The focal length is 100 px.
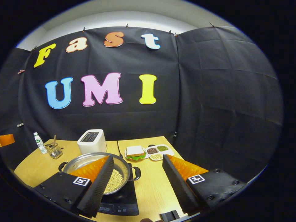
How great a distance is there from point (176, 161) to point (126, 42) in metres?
1.08

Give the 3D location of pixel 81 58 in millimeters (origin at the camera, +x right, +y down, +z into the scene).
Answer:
(-593, -568, 643)

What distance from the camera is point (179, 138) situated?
1.06 m

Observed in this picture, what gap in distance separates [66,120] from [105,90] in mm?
506

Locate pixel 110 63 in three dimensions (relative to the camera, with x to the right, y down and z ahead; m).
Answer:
(-0.322, -0.489, 0.752)

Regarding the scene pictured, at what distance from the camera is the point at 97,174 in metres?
0.07

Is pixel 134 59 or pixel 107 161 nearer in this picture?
pixel 107 161

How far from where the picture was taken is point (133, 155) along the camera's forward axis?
1.658 ft

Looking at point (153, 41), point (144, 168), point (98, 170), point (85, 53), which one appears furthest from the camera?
point (153, 41)

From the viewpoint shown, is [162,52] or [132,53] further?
[162,52]

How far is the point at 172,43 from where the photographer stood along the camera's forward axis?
891 mm

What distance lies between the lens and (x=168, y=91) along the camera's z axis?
0.98m

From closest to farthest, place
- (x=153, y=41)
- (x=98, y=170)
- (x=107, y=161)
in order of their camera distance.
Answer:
1. (x=98, y=170)
2. (x=107, y=161)
3. (x=153, y=41)

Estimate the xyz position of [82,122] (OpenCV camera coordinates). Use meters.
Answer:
(-0.600, 0.117, 0.776)

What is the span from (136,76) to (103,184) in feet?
2.96

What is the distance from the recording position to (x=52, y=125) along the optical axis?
0.63 meters

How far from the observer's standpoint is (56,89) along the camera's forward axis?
606mm

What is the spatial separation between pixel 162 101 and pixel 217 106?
54.5 cm

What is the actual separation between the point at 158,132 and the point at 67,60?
1272mm

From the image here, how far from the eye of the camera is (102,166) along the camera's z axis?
95 millimetres

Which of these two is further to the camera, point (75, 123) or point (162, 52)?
point (162, 52)

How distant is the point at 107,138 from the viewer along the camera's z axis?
2.908 ft

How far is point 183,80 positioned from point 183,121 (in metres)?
0.50
